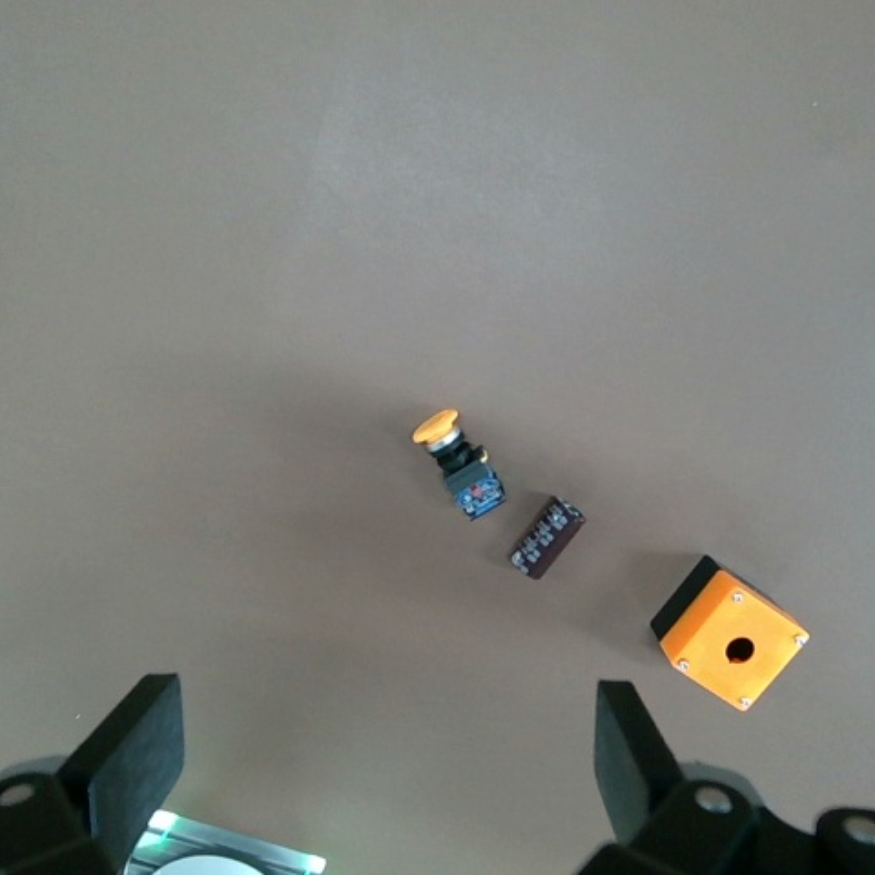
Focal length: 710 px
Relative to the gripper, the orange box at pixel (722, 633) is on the right.
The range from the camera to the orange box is 20.2 inches.
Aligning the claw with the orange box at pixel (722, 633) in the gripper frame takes 8.6 inches right and 4.8 inches down.
